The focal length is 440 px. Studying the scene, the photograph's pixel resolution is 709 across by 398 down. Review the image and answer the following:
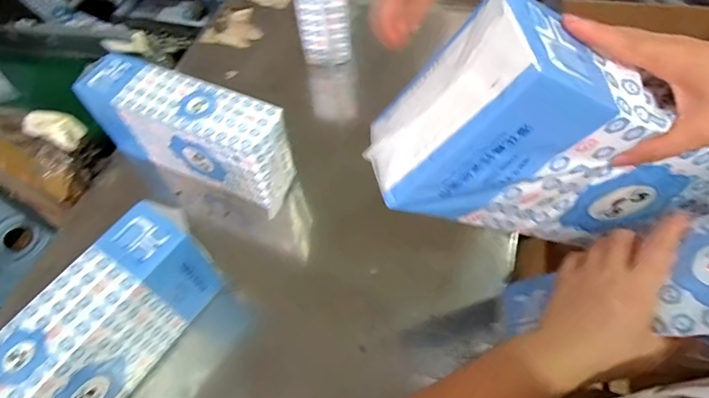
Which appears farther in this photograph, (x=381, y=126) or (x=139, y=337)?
(x=139, y=337)

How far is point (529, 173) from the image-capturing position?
0.331 m

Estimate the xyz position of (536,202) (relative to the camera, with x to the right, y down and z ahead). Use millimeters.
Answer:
(154, 3, 376)

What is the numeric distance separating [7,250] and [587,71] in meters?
1.683

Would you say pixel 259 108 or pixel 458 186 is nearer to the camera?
pixel 458 186

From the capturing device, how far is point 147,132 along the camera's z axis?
27.13 inches

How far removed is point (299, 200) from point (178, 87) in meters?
0.275

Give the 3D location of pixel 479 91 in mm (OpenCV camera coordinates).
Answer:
(79, -68, 281)

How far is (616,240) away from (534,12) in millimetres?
203

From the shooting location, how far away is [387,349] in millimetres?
594

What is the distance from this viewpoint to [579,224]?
42.6 cm

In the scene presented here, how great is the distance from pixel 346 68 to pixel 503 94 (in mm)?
688

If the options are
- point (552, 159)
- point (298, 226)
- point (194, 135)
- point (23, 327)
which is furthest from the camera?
point (298, 226)

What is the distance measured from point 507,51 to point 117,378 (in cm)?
58.4

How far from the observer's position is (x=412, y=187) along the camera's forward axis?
343 millimetres

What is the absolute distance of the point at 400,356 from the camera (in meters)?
0.588

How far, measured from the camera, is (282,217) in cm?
80.1

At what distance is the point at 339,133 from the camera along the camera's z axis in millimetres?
1019

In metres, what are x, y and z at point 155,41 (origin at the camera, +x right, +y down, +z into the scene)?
(-0.905, -0.716, 2.015)

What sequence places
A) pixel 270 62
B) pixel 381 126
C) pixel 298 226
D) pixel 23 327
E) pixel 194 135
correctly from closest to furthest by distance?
pixel 381 126 < pixel 23 327 < pixel 194 135 < pixel 298 226 < pixel 270 62

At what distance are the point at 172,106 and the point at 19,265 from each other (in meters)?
1.153

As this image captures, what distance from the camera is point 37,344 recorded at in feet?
1.564

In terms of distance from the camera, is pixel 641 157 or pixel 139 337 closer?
pixel 641 157
